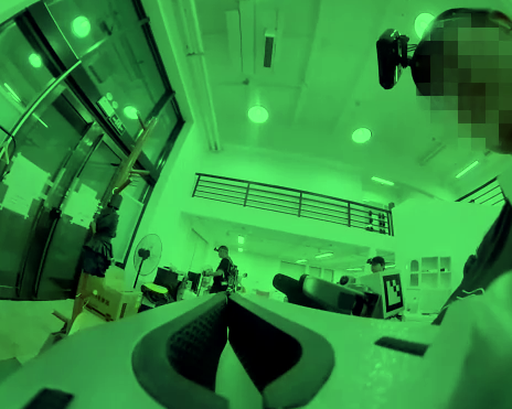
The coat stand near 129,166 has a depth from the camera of 0.5 m.
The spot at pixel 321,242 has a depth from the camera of 4.4 m.
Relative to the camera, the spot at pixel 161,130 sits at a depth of 3.2 m.
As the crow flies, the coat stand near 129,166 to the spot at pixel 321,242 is 4.6 m.
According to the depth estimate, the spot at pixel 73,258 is 1.3 m from the camera.
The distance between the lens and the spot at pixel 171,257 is 3.7 m.
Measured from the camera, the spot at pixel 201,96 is 3.4 m away.
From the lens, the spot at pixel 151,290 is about 2.0 m away.
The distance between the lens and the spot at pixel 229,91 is 4.0 m.
